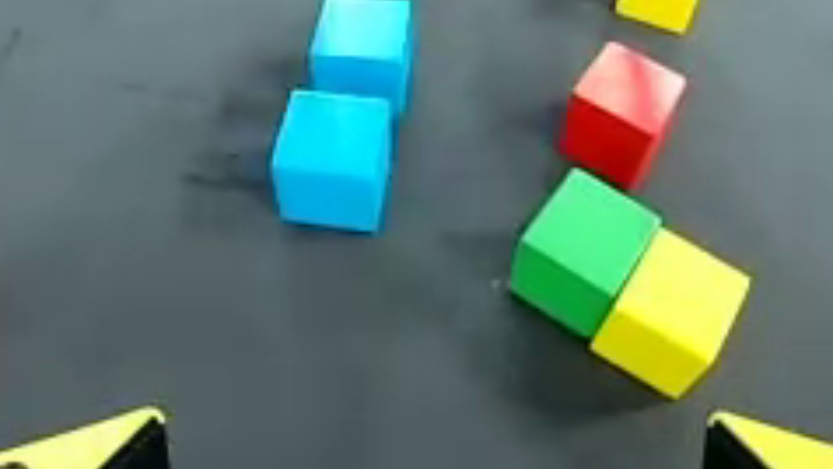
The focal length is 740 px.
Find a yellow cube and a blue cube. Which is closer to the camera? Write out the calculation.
Yellow cube: at (673, 313), depth ≈ 18.3 cm
Blue cube: at (334, 148), depth ≈ 21.0 cm
Compare the depths: 18.3 < 21.0
Closer: yellow cube
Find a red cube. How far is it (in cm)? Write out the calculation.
Location: (628, 96)
Endpoints: (575, 94), (663, 138)
Size in the image = √((663 − 575)² + (138 − 94)²) = 98 px
True size ≈ 3.0 cm
Depth = focal length × true size ÷ size in the image = 740 × 3.0 ÷ 98 = 22.7 cm
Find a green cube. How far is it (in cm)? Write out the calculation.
Location: (582, 246)
Endpoints: (542, 312), (616, 189)
Size in the image = √((616 − 542)² + (312 − 189)²) = 144 px
True size ≈ 4.1 cm
Depth = focal length × true size ÷ size in the image = 740 × 4.1 ÷ 144 = 21.1 cm
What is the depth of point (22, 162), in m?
0.236
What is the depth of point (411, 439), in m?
0.189
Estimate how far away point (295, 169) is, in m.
0.206
